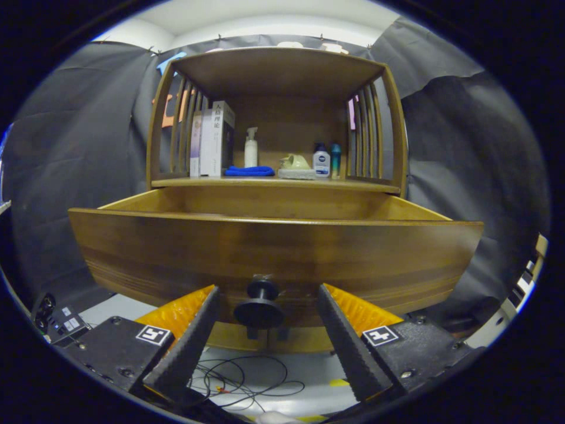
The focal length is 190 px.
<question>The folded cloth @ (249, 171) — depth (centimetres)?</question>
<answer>About 53.8 centimetres.</answer>
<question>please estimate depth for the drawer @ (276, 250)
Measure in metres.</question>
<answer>About 0.133 metres.</answer>
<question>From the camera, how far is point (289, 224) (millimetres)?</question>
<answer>About 129 millimetres.</answer>
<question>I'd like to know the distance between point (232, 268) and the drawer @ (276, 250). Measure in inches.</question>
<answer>About 1.5 inches.</answer>
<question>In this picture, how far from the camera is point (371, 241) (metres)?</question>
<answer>About 0.134 metres.</answer>
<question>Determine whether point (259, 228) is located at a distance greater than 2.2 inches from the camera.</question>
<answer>Yes.</answer>
